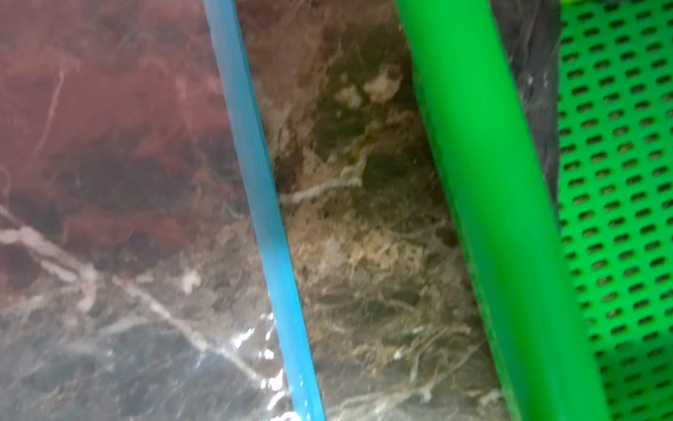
I'm checking: pixel x=141, y=368 further than 7 cm from the camera? (yes/no)
yes
I'm checking: pixel x=327, y=209 further than 30 cm from the camera? (yes/no)
no
I'm checking: pixel x=587, y=395 further than 10 cm from the camera? (yes/no)
no
I'm checking: pixel x=335, y=296 further than 10 cm from the camera? (yes/no)
yes
I'm checking: pixel x=143, y=240 further than 7 cm from the camera? (yes/no)
yes
I'm checking: pixel x=207, y=12 further than 10 cm from the camera? (yes/no)
yes
how far away is pixel x=129, y=404 from the camera in this shot
Use cm. Roughly is fine.
Its depth is about 15 cm.
what's the real distance pixel x=587, y=395 to pixel x=327, y=209
Use cm. Roughly is fine.
About 11 cm apart.
